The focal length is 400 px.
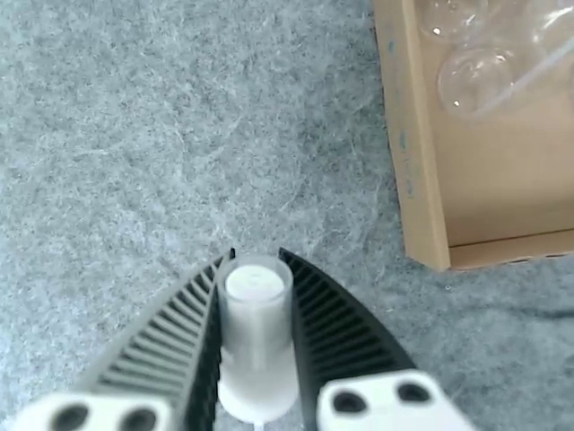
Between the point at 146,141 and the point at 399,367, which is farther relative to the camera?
the point at 146,141

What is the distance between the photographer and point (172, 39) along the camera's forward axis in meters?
0.260

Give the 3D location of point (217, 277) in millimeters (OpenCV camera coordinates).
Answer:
(-20, 17, 115)

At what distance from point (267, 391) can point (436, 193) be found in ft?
0.388

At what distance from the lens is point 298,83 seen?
25.6 cm

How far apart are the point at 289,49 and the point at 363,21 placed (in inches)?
1.97

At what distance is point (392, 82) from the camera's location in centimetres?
22.8

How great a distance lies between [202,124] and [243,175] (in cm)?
4.2

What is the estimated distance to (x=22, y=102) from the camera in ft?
0.855

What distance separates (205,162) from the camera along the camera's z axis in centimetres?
25.4

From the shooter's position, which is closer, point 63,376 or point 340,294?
point 340,294

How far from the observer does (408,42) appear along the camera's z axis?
19.7cm

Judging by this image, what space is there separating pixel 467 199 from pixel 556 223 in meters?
0.052

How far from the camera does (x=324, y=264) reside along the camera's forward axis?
24.5 cm

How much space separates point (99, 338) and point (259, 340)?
0.175 meters

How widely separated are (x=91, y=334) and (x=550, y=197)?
0.939 feet

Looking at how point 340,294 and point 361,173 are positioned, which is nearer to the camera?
point 340,294

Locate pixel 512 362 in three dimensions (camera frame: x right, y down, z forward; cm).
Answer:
(12.9, 8.2, 23.1)

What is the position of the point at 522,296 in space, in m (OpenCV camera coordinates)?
(0.134, 0.044, 0.231)

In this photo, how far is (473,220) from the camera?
24.1 cm

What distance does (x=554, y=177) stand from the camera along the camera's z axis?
24.0 centimetres
